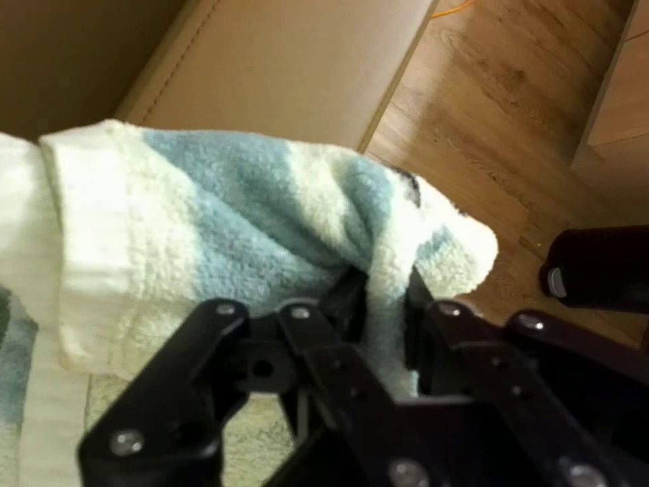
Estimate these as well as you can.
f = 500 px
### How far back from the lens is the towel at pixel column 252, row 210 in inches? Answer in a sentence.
The camera's distance to the towel at pixel column 252, row 210 comes out to 5.9 in.

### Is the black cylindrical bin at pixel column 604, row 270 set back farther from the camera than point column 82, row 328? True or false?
True.

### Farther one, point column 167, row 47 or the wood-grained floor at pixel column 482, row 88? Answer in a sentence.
Between point column 167, row 47 and the wood-grained floor at pixel column 482, row 88, the object deeper in the scene is the wood-grained floor at pixel column 482, row 88.

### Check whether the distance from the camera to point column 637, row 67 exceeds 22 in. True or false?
True.

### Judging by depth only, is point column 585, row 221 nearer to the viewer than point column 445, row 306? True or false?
False.

